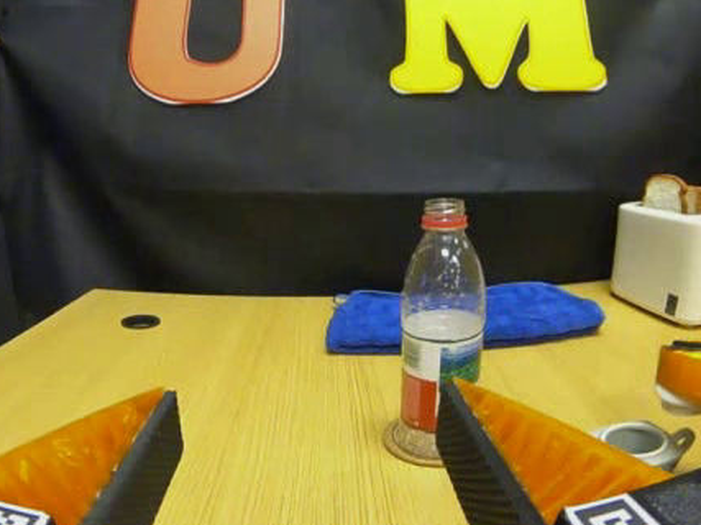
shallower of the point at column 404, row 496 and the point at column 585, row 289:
the point at column 404, row 496
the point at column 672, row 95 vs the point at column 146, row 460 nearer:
the point at column 146, row 460
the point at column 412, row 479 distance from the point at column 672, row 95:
74.2 cm
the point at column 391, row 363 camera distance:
55.3 cm
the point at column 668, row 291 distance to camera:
60.2 cm
